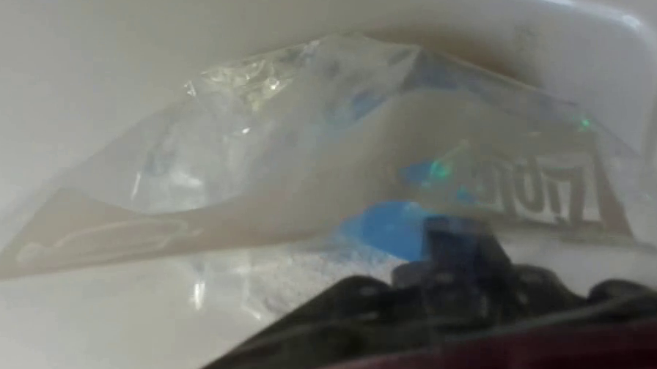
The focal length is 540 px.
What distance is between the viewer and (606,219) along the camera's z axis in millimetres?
273

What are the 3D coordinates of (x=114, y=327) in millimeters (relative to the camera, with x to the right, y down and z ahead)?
(-106, 72, 272)

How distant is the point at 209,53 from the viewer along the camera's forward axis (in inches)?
10.67

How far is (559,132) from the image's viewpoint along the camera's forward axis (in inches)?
10.59

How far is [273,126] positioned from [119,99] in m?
0.078

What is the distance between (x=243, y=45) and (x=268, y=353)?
20.2 centimetres

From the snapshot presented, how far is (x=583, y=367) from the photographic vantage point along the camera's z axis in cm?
8.7

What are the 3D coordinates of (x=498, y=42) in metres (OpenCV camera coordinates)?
(0.086, -0.071, 0.269)

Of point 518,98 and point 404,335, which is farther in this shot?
point 518,98

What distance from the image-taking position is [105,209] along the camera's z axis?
0.867ft

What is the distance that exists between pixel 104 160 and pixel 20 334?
96 millimetres

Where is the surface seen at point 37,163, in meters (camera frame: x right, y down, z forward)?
(-0.142, -0.010, 0.270)

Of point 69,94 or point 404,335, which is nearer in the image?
point 404,335

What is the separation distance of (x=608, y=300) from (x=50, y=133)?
0.839 ft

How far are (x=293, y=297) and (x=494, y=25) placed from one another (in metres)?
0.169

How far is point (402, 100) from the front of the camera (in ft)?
0.848

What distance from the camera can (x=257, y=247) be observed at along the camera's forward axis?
25.7 centimetres

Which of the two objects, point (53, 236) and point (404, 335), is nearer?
point (404, 335)

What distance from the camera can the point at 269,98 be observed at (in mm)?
263

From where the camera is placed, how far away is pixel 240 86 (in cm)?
26.3

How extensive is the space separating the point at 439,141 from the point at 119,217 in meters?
0.158
